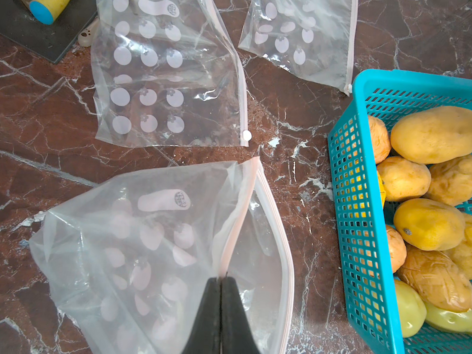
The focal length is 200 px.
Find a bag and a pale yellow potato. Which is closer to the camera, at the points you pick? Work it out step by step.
Bag: pixel (170, 84), depth ≈ 30.7 cm
Pale yellow potato: pixel (434, 135), depth ≈ 25.1 cm
Compare the depths: 25.1 < 30.7
Answer: pale yellow potato
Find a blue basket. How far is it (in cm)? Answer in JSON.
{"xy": [394, 93], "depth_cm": 27.7}
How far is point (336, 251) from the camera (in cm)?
30.5
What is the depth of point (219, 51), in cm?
33.2
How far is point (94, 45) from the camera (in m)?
0.29
